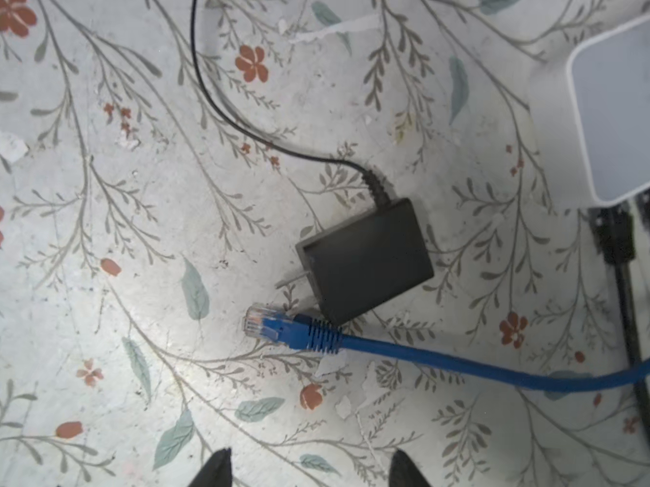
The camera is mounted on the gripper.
Operator: Which way would you flick the black power adapter at (366, 261), left or right from the camera's view, to widen its gap to the plug at (264, 325)?
Robot: Right
Operator: If a robot correctly reported which side of the black power adapter at (366, 261) the plug at (264, 325) is on, what did it report, right or left?
Robot: Left
